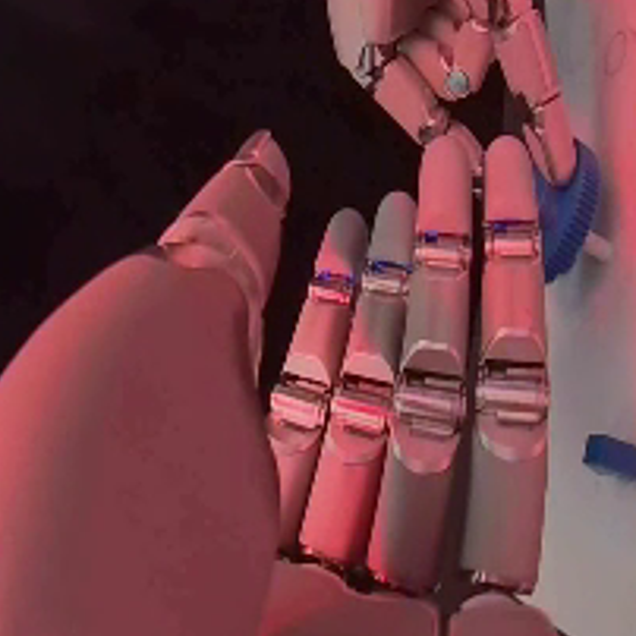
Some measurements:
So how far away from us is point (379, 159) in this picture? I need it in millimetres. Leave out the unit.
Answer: 621
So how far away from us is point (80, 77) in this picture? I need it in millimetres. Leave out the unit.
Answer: 620
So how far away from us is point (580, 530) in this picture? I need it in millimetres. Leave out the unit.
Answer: 169
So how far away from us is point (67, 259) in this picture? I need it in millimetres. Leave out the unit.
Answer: 581
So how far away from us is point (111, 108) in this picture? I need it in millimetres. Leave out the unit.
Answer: 613
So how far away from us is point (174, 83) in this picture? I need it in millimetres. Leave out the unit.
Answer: 623
